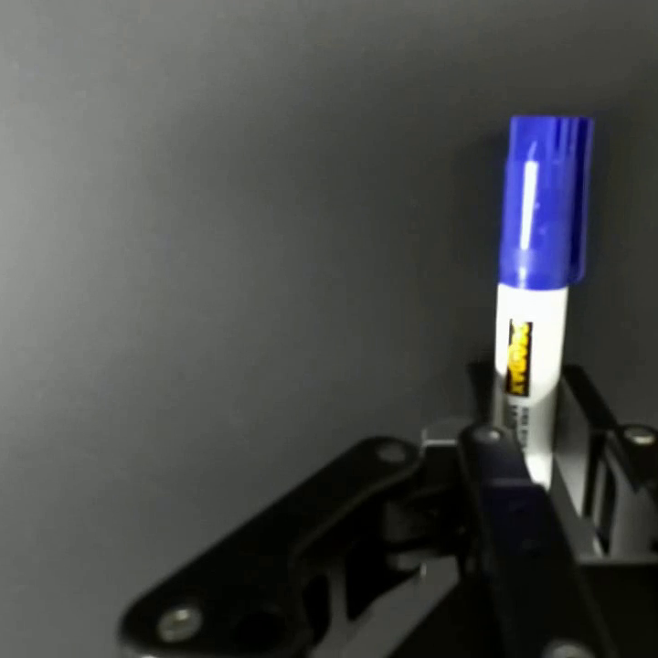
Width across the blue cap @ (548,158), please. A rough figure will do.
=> 19 millimetres
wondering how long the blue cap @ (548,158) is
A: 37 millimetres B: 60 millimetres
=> A
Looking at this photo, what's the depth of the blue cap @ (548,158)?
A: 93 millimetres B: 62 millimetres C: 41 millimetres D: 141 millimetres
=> D
